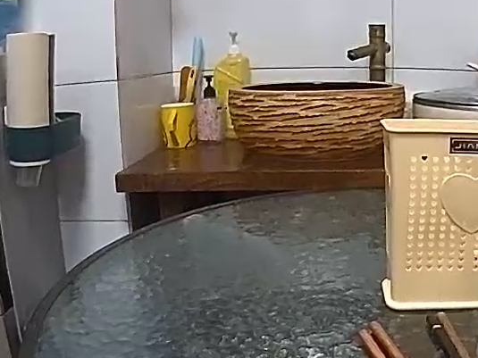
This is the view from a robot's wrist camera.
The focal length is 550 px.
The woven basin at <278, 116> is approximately 14.0 centimeters in width.
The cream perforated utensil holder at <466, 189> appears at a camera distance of 42.5 centimeters.
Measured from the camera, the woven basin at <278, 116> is 104.8 centimeters away.
